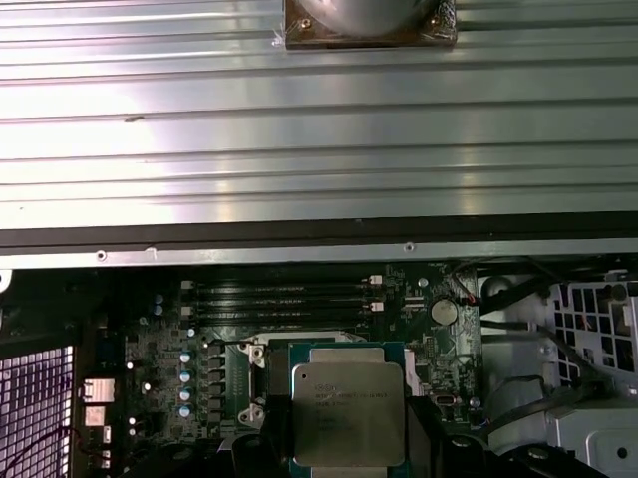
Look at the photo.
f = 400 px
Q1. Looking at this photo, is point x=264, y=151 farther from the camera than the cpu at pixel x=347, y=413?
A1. yes

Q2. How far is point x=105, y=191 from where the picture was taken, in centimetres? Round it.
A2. approximately 36 cm

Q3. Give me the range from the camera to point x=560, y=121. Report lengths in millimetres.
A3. approximately 354 mm

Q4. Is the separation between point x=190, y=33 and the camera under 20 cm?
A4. no

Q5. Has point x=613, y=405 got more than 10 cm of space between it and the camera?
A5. yes

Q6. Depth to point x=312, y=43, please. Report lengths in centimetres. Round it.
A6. approximately 36 cm

